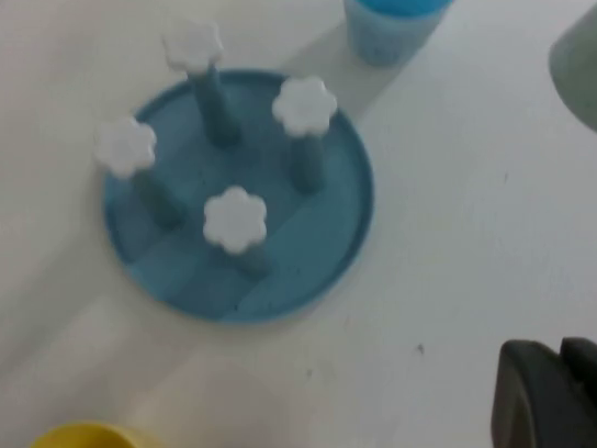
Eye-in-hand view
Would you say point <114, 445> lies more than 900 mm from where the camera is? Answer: nope
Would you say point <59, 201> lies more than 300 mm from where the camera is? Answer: yep
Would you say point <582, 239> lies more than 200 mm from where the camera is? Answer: yep
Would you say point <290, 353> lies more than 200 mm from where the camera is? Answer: yep
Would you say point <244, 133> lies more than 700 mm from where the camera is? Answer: nope
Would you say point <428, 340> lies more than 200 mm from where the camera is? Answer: yep
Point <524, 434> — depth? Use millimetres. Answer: 96 mm
